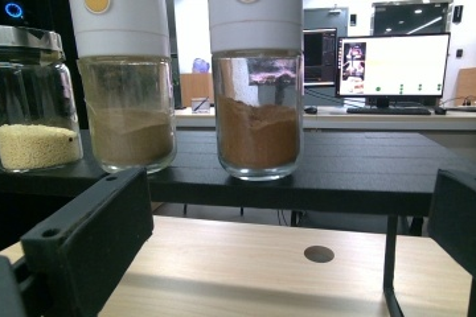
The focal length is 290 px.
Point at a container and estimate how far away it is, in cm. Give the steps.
Position in the image: (31, 108)
Opposite edges: (17, 27), (39, 168)
Size in the image = √((39 - 17)² + (168 - 27)²) = 143 px
Real size ≈ 10.3 cm
Depth = focal length × real size / size in the image = 290 × 10.3 / 143 = 20.9 cm
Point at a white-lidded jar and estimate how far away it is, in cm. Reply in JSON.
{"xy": [122, 36], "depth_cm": 17.4}
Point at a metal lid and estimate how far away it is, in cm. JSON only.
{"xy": [0, 36], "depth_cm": 19.7}
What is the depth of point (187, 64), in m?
4.567
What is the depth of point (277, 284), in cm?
40.9
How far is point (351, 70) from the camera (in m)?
1.681
